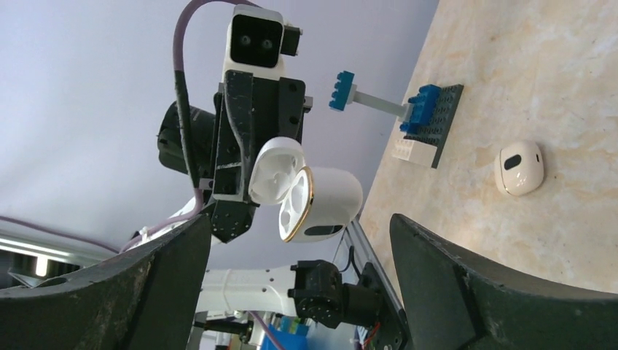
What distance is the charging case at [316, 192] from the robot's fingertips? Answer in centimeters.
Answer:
The fingertips are 2.3 centimeters from the charging case at [316, 192].
